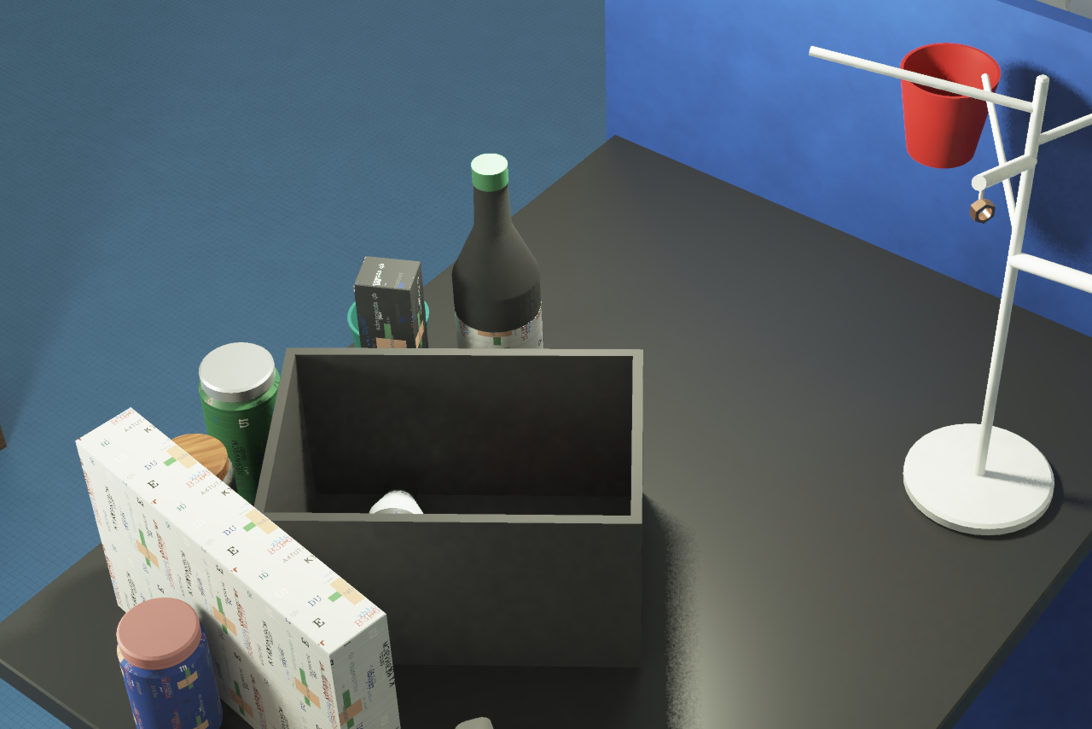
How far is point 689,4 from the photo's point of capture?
2.017 meters

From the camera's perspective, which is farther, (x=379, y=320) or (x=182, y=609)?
(x=379, y=320)

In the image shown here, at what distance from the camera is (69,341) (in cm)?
321.6

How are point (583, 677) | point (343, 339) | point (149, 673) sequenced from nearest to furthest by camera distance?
point (149, 673) < point (583, 677) < point (343, 339)

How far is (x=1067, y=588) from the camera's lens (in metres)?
2.139

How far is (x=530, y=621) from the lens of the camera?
1.607 metres

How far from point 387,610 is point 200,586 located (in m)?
0.158

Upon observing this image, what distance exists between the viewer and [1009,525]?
5.674 feet

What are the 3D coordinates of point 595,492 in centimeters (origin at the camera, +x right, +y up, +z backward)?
(4.3, -11.3, -177.9)

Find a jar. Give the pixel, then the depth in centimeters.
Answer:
(240, 406), 170.8 centimeters

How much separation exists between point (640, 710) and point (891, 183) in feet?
2.114

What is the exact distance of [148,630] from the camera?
1.528 m

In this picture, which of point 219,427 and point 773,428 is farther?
point 773,428

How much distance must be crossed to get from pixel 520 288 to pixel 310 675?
413mm

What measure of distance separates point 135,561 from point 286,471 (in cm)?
14.0

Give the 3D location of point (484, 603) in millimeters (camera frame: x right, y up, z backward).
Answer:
(-49, -190, -1595)

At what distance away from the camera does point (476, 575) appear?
1.573 metres

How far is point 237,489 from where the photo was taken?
1.774 metres
